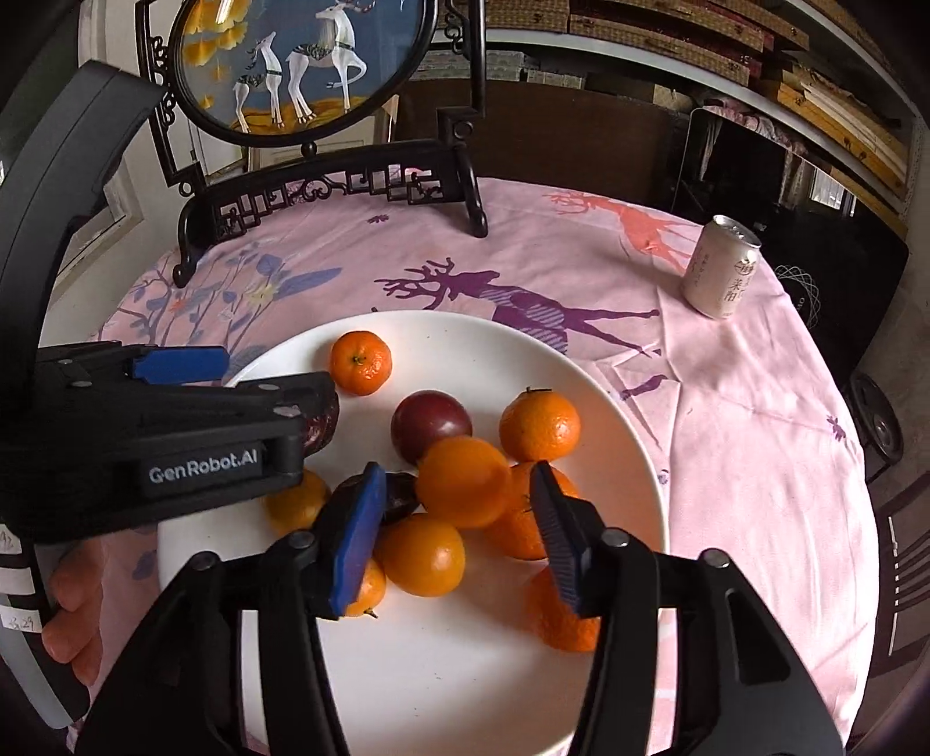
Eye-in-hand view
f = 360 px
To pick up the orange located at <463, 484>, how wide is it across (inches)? 1.5 inches
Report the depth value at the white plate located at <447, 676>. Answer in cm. 11.9 centimeters
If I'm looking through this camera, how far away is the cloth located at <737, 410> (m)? 0.204 meters
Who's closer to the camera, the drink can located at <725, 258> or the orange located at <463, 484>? the orange
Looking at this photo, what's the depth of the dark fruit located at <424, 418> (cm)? 16.7 centimeters
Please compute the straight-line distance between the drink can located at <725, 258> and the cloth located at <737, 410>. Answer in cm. 13.8 centimeters
